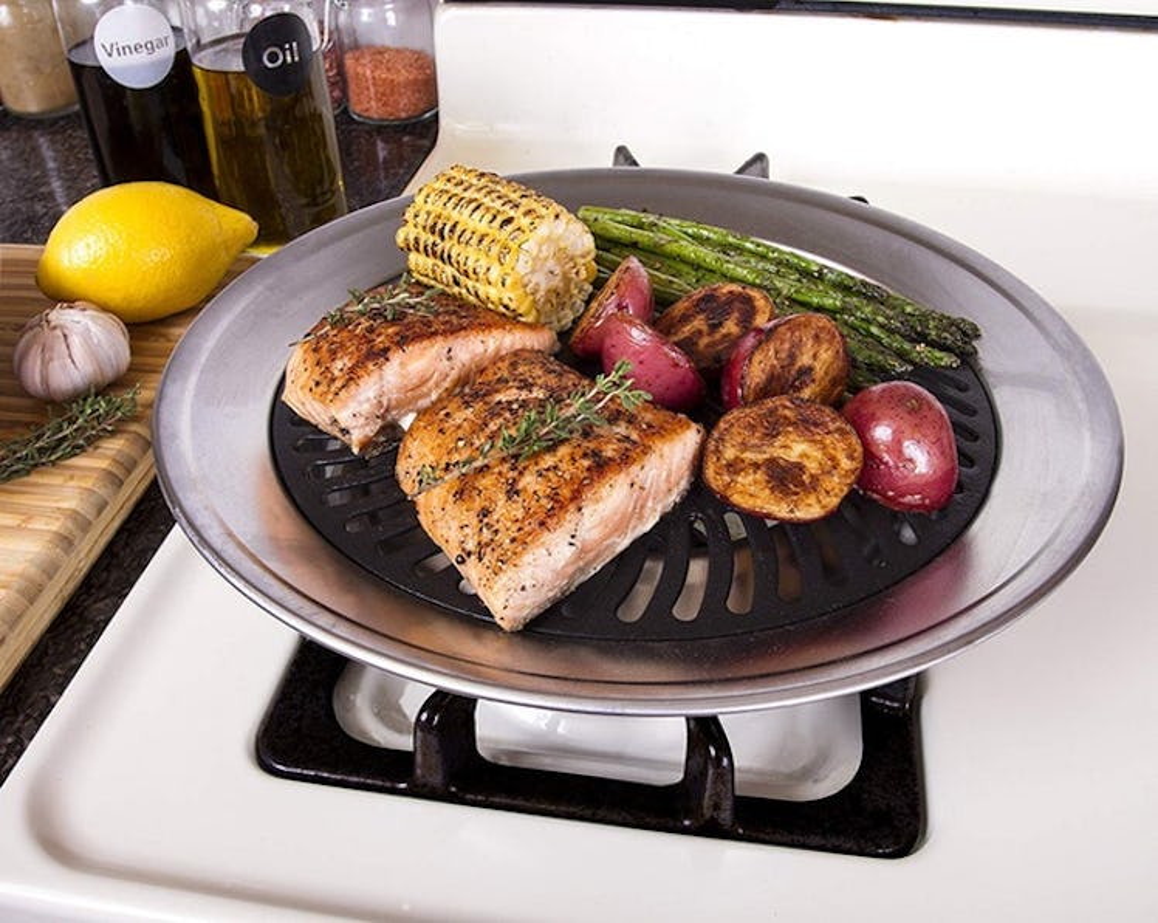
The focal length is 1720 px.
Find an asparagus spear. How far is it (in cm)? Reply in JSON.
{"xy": [781, 274], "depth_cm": 68.6}
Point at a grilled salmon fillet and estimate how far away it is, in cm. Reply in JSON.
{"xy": [539, 490], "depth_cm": 54.9}
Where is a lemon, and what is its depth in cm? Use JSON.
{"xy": [143, 250], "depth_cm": 73.1}
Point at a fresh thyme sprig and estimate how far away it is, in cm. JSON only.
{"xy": [545, 426], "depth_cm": 56.2}
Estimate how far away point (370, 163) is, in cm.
92.5
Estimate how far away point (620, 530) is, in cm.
56.5
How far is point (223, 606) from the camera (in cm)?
61.6
